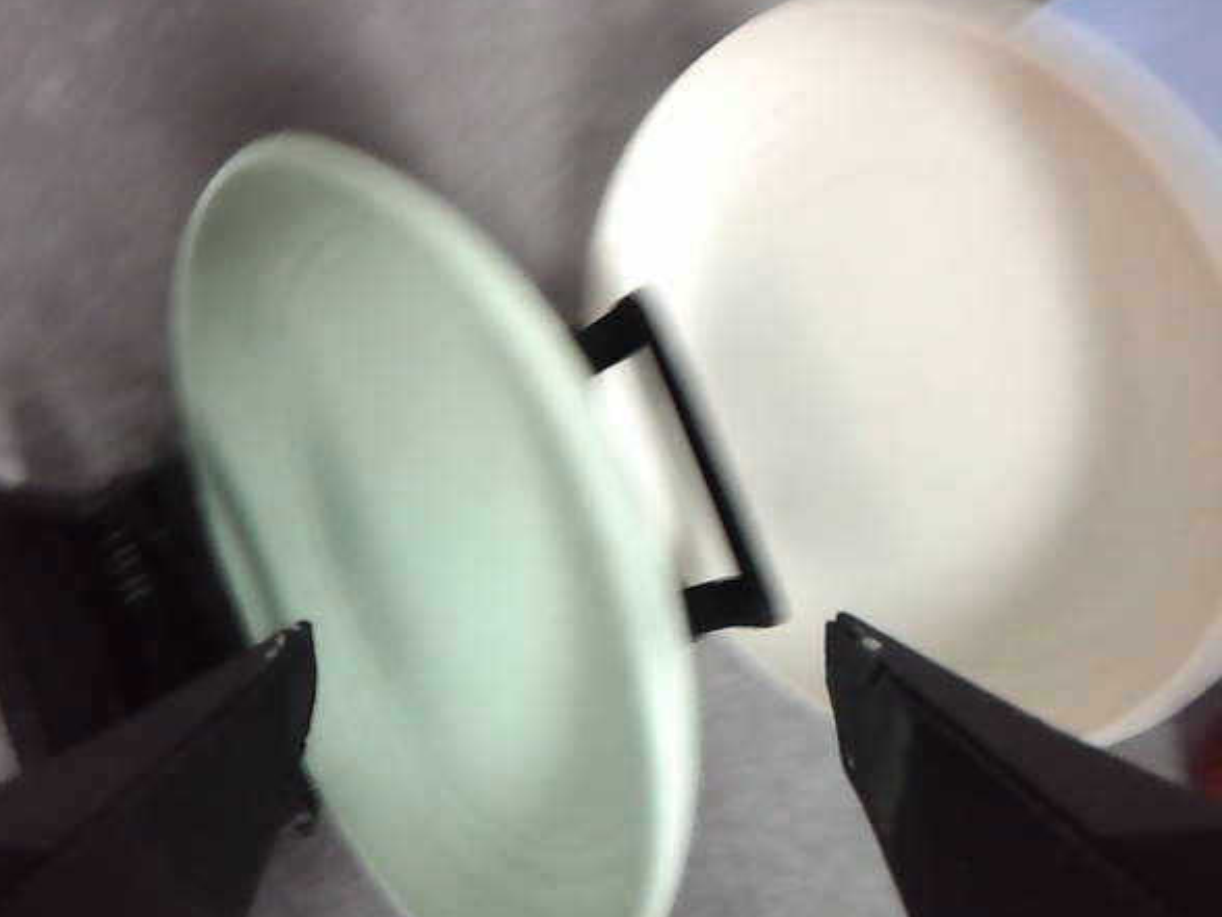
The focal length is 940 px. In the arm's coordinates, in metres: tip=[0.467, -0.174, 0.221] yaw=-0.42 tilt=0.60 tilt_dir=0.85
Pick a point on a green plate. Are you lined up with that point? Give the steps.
Green plate: at (412, 483)
Going straight down, the gripper lands at: (498, 656)
Gap right in the picture ≈ -0.019 m
Gap up in the picture ≈ 0.041 m
Picture right, in the arm's axes = (cos(yaw), sin(yaw)) = (cos(-0.42), sin(-0.42)) = (0.913, -0.408)
Picture up, in the arm's axes = (-sin(yaw), cos(yaw)) = (0.408, 0.913)
Move = gap right · picture right + gap up · picture up = -0.019 · (0.913, -0.408) + 0.041 · (0.408, 0.913) = (-0.001, 0.045) m
Target = tip + move = (0.467, -0.174) + (-0.001, 0.045) = (0.466, -0.129) m
Distance to move = √((-0.001)² + 0.045²) = 0.045 m
Lined up (within 0.02 m)? 0.045 ≥ 0.02, so no
